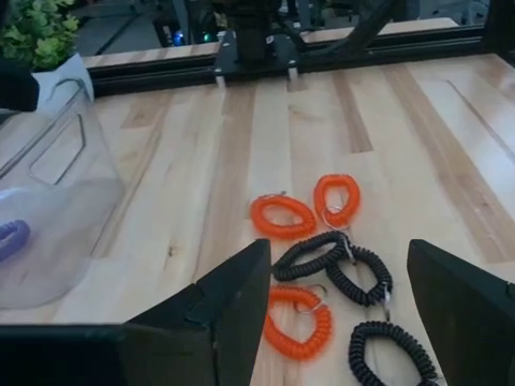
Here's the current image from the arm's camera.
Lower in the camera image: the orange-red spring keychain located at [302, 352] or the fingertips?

the orange-red spring keychain located at [302, 352]

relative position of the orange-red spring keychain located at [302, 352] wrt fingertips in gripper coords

left by 0.015 m, down by 0.109 m, forward by 0.072 m

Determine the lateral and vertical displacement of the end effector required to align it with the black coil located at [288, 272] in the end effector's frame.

left by 0.027 m, down by 0.084 m

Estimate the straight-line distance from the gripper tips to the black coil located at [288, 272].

0.152 m

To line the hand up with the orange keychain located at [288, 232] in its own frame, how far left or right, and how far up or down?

left by 0.029 m, down by 0.072 m

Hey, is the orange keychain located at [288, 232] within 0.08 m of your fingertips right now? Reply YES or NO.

NO

